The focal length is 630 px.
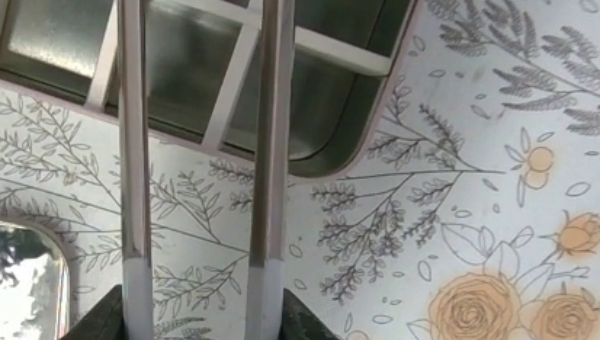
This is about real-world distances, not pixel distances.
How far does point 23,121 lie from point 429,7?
0.166m

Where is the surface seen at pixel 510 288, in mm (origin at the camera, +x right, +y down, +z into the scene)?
(90, 52, 284)

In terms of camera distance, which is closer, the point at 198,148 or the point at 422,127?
the point at 198,148

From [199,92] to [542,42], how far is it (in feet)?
0.448

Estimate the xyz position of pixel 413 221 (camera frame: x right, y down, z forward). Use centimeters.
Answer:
(4.6, 2.2, 27.3)

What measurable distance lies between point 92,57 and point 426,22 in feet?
0.432

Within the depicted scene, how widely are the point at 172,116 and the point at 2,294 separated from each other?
0.105 metres

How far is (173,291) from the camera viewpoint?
26.3cm

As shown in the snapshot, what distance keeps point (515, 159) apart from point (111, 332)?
0.687ft

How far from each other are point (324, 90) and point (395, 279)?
8.7 centimetres

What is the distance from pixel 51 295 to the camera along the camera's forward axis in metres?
0.253

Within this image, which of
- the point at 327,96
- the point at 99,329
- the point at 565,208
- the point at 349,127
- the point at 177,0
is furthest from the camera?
the point at 565,208

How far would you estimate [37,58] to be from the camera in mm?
238

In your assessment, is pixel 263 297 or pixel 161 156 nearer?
pixel 263 297

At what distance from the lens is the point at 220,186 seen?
0.259 meters

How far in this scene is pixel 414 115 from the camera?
26.5cm

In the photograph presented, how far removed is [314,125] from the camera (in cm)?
25.8

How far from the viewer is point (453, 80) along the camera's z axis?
26.5cm

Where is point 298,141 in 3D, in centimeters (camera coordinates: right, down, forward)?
(-0.1, -1.1, 25.7)

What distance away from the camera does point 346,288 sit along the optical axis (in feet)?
0.898

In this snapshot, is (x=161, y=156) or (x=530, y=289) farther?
(x=530, y=289)

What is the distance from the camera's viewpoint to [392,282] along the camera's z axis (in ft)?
0.906

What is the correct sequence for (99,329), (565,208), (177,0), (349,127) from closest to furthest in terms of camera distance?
(99,329) < (177,0) < (349,127) < (565,208)
